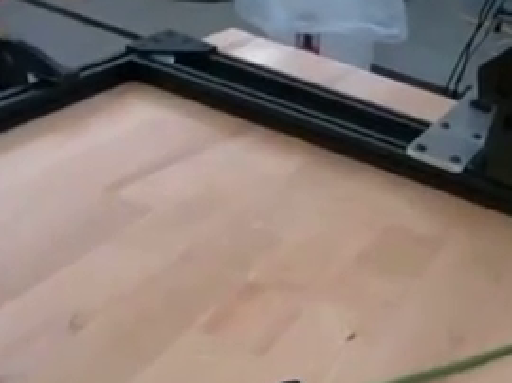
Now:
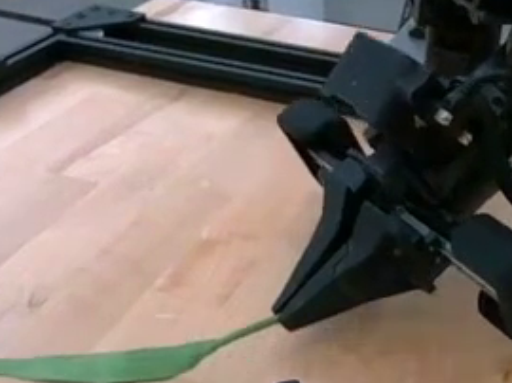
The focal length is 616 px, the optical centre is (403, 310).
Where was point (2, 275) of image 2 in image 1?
[47, 291]
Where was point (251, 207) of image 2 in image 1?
[300, 256]
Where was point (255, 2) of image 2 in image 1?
[307, 38]
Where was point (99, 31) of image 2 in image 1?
[171, 57]
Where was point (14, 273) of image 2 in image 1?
[59, 290]
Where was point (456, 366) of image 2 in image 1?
out of view
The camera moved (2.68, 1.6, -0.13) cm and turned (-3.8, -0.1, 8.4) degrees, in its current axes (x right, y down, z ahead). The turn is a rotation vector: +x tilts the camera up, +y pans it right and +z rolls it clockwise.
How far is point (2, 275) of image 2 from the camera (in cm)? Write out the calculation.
In image 1: (47, 291)
Lens distortion: small
Corrected for the turn = (47, 291) rotated by (3.8, 0.1, -8.4) degrees = (46, 302)
Parallax in x = 46 - 2 = 44 px
Pixels from centre = 46 - 403 = -357 px
Depth = (focal length * move right - pixels from centre * move ahead) / parallax = (616 * 2.68 - (-357) * (-0.13)) / 44 = (1650.88 - 46.41) / 44 = 1604.47 / 44 = 36.5 cm
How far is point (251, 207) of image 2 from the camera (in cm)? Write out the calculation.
In image 1: (300, 256)
Lens distortion: small
Corrected for the turn = (300, 256) rotated by (3.8, 0.1, -8.4) degrees = (291, 230)
Parallax in x = 291 - 251 = 40 px
Pixels from centre = 291 - 403 = -112 px
Depth = (focal length * move right - pixels from centre * move ahead) / parallax = (616 * 2.68 - (-112) * (-0.13)) / 40 = (1650.88 - 14.56) / 40 = 1636.32 / 40 = 40.9 cm
